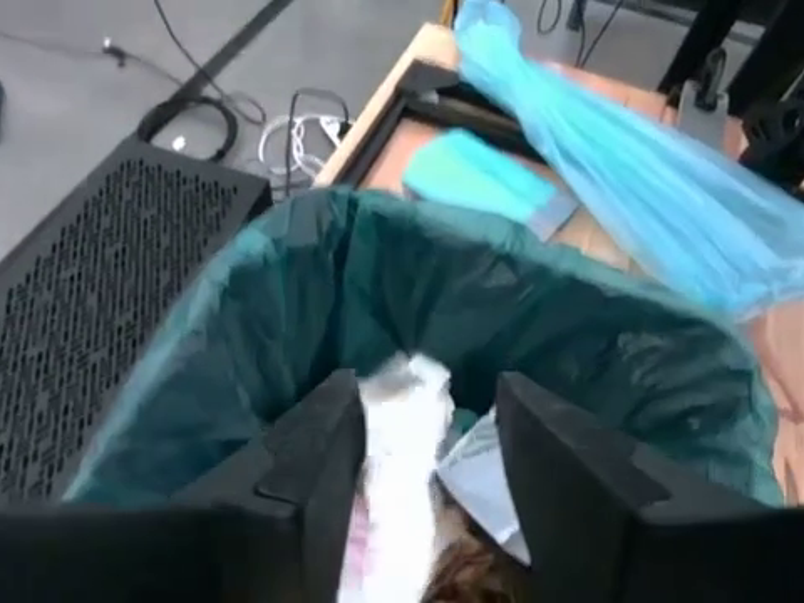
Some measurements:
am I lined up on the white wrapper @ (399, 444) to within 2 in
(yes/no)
No.
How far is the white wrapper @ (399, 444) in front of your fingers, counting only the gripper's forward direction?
10.5 cm.
